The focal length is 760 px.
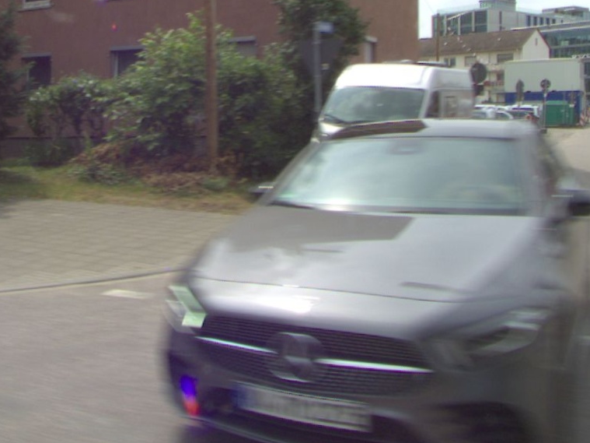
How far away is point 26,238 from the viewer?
9448mm

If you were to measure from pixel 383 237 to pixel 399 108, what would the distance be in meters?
14.9

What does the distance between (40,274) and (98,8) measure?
51.4 feet

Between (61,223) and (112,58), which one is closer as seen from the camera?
(61,223)

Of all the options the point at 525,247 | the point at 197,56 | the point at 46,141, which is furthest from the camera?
the point at 46,141

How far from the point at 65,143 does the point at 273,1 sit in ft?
21.2

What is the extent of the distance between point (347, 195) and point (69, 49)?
1832 centimetres

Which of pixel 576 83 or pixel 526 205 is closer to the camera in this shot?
pixel 526 205

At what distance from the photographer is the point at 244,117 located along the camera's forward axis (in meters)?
14.7

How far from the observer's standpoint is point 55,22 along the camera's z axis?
22081mm

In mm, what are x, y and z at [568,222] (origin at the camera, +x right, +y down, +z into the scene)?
(1343, -13, 4265)

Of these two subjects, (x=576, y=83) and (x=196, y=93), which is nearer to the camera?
(x=196, y=93)

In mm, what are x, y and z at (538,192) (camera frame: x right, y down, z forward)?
(1205, -158, 4253)

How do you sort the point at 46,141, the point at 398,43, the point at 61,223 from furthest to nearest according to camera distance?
the point at 398,43 > the point at 46,141 > the point at 61,223

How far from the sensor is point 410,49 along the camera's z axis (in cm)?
2625

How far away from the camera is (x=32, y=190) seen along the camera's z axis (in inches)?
549

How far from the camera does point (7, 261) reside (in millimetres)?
8095

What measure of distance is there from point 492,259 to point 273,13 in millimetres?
17014

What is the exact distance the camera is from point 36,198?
13319 millimetres

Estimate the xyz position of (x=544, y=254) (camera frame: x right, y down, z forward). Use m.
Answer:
(1.05, 0.12, 3.66)

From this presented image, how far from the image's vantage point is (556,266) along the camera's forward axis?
12.2 ft

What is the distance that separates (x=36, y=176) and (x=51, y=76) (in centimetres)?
797

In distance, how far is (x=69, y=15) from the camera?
71.7ft
